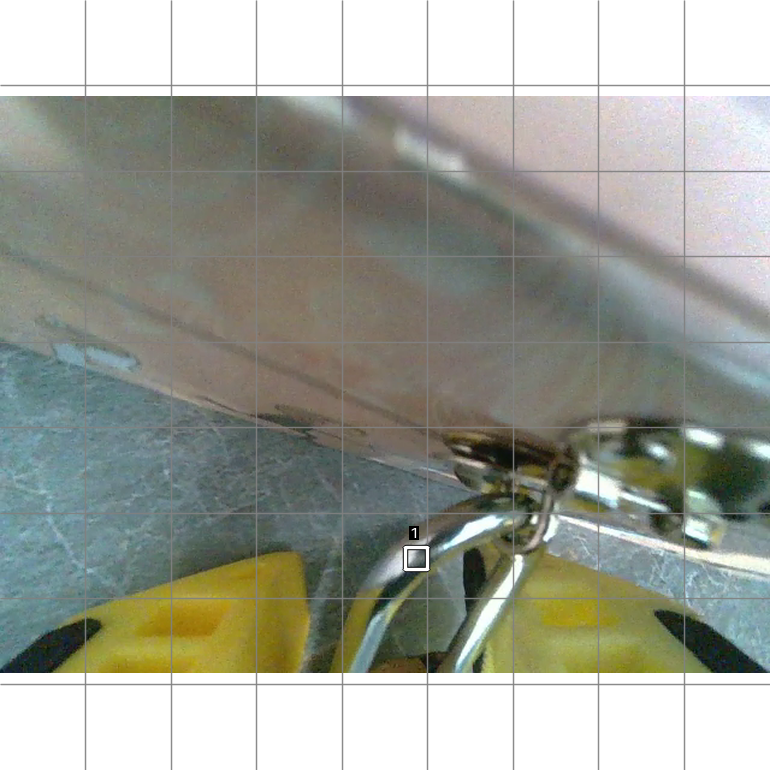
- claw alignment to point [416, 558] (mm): right: 4; up: 22
